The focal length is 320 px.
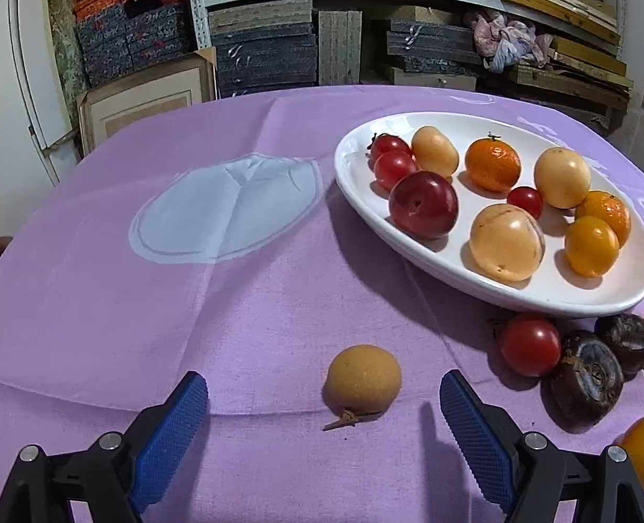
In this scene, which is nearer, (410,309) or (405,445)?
(405,445)

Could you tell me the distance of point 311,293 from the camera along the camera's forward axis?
0.584ft

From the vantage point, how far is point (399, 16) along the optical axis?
99.0cm

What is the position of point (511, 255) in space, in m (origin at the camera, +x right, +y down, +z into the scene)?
(0.098, -0.005, 0.148)

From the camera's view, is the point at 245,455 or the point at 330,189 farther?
the point at 330,189

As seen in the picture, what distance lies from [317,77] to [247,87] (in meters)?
0.284

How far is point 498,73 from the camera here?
102.7 cm

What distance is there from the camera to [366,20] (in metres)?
1.105

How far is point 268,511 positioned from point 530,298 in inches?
5.46

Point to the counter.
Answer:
(112, 296)

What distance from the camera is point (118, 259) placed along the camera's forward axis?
215 mm

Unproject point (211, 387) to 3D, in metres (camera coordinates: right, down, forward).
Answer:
(-0.052, 0.059, 0.138)

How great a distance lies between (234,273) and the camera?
194 millimetres

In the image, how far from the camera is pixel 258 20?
0.968 metres

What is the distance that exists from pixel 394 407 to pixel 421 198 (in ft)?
0.357

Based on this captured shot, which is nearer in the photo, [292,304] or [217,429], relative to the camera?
[217,429]

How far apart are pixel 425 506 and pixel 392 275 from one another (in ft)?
0.410

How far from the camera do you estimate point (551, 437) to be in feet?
0.340
